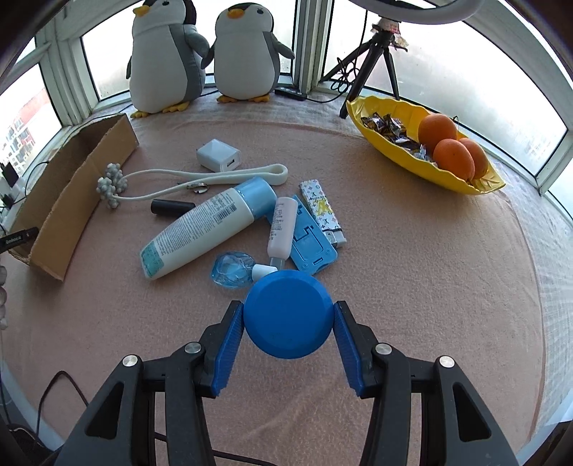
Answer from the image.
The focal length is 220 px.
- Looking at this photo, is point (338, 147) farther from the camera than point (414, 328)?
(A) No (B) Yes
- B
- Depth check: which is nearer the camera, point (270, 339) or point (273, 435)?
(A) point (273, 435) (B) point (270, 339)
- B
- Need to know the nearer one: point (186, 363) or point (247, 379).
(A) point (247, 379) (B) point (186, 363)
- B
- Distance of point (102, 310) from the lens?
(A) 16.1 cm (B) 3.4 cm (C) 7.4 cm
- A
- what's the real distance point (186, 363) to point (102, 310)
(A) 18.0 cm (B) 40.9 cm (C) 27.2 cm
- A
